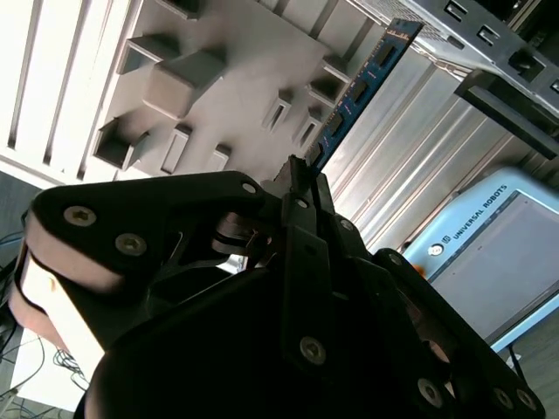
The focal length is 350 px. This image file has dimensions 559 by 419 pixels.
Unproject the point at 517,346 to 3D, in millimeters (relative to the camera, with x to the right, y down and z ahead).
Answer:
(1329, 780, 1901)

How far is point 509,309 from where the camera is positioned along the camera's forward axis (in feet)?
1.583

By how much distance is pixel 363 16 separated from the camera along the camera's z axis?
1.047 ft

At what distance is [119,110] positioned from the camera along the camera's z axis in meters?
0.364

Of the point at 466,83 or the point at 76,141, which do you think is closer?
the point at 466,83

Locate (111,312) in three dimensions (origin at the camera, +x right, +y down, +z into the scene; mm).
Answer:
(-35, 22, 71)

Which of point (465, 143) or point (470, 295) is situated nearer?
point (465, 143)

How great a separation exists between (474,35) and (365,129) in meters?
0.201

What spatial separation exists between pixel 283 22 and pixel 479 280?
39.3cm

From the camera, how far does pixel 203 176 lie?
4.37 inches

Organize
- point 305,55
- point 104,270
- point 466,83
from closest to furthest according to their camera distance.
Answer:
1. point 104,270
2. point 466,83
3. point 305,55

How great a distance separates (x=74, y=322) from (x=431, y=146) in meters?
0.389

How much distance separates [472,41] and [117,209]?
0.616ft

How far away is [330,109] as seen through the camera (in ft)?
1.181

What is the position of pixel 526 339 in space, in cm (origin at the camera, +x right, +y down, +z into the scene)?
(135.4, 72.4, 186.9)

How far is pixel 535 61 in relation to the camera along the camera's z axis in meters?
0.181

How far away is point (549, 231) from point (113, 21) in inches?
20.78

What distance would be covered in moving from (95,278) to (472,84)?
9.52 inches

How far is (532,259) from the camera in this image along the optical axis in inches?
17.00

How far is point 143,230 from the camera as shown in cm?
8.1

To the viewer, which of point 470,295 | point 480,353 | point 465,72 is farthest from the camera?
point 470,295

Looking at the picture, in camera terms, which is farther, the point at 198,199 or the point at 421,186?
the point at 421,186

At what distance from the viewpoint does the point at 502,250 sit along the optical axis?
1.388ft
